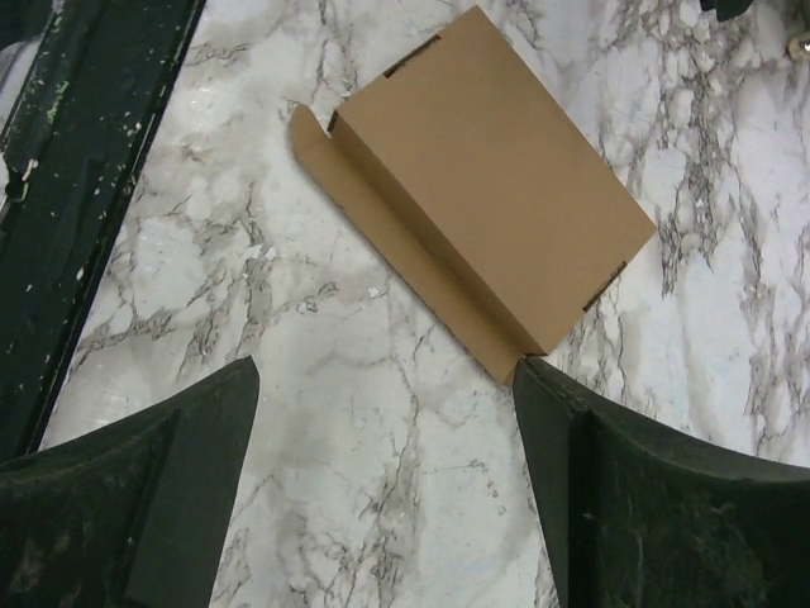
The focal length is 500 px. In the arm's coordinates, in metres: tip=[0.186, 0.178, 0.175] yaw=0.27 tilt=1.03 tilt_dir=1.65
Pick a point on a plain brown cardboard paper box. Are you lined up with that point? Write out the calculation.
Plain brown cardboard paper box: at (453, 161)
Going straight down, the gripper lands at: (310, 368)
Gap right in the picture ≈ 0.082 m
Gap up in the picture ≈ 0.127 m
Picture right, in the arm's axes = (cos(yaw), sin(yaw)) = (cos(0.27), sin(0.27)) = (0.964, 0.267)
Picture up, in the arm's axes = (-sin(yaw), cos(yaw)) = (-0.267, 0.964)
Move = gap right × picture right + gap up × picture up = 0.082 × (0.964, 0.267) + 0.127 × (-0.267, 0.964) = (0.045, 0.144) m
New position = tip + move = (0.186, 0.178) + (0.045, 0.144) = (0.231, 0.322) m
Length of the move = √(0.045² + 0.144²) = 0.151 m
Lined up (within 0.02 m)? 0.151 ≥ 0.02, so no
